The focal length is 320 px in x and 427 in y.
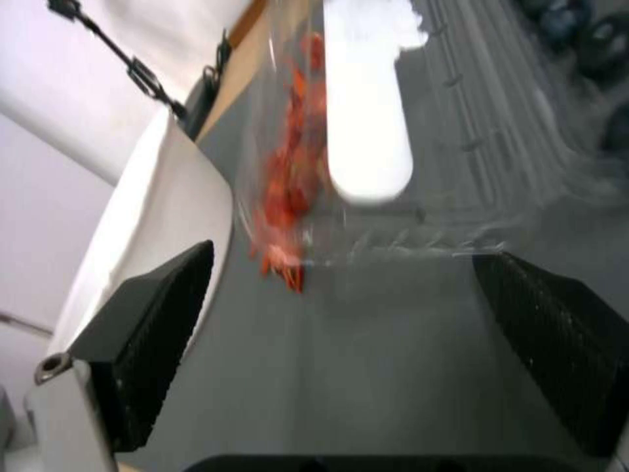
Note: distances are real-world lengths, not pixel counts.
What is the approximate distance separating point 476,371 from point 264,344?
14.1cm

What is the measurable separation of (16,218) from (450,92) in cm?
119.8

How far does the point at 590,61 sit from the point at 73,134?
48.85 inches

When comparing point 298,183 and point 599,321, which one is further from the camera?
point 298,183

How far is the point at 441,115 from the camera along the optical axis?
0.17 metres

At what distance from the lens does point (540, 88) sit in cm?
14.0

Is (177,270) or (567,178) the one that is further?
(567,178)

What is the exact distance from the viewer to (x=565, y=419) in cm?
8.2

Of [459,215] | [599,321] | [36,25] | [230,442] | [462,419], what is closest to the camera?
[599,321]

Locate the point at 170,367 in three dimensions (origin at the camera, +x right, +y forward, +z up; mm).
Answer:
(-41, 89, -28)

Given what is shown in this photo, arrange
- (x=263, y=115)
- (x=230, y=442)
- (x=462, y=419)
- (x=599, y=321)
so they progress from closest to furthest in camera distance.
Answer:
1. (x=599, y=321)
2. (x=462, y=419)
3. (x=230, y=442)
4. (x=263, y=115)

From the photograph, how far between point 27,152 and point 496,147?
123.3 centimetres

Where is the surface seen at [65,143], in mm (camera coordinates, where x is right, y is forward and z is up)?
(-817, 1028, 228)

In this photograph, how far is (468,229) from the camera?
141mm

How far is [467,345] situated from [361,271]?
6.6 centimetres

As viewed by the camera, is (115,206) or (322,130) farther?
(115,206)

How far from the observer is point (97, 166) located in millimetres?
1088

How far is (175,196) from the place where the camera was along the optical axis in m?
0.27

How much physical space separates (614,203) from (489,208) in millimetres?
40

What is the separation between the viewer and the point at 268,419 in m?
0.19

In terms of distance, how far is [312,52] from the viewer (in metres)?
0.29

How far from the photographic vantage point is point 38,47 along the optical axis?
780 mm

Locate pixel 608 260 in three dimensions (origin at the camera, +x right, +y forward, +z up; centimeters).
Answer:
(9.6, 10.3, -0.6)
